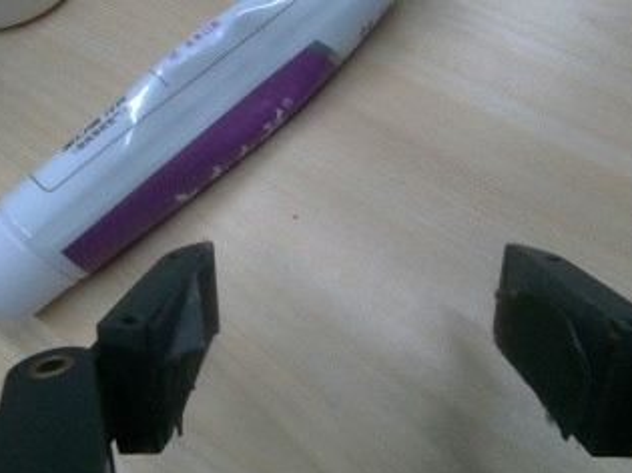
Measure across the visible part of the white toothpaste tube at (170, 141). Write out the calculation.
Real size ≈ 3.5 cm
Opposite edges: (127, 92), (206, 183)
Apparent size = √((206 - 127)² + (183 - 92)²) = 121 px
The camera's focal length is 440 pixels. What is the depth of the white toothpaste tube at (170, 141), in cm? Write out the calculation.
Distance = focal length · real size / apparent size = 440 · 3.5 / 121 = 12.7 cm
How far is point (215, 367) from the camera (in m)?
0.126
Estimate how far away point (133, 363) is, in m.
0.063
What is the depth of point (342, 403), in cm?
12.0
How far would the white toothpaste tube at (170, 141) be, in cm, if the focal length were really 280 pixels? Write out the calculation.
Distance = focal length · real size / apparent size = 280 · 3.5 / 121 = 8.1 cm
